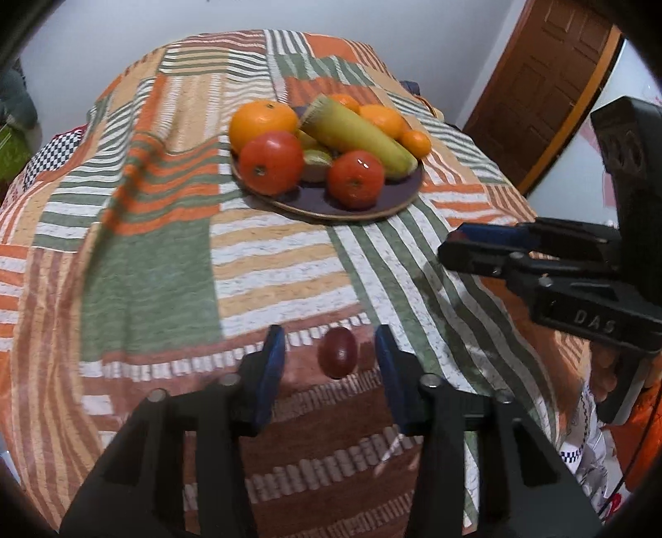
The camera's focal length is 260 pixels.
Is pixel (435, 219) more distant from the camera than 8.9 cm?
yes

Does pixel (255, 239) appear deeper in the image than pixel (339, 200)?
no

How far is pixel (276, 190) from me, looking through this camera? Answer in a sentence.
The distance between the camera and pixel (276, 190) comes out to 17.1 cm.

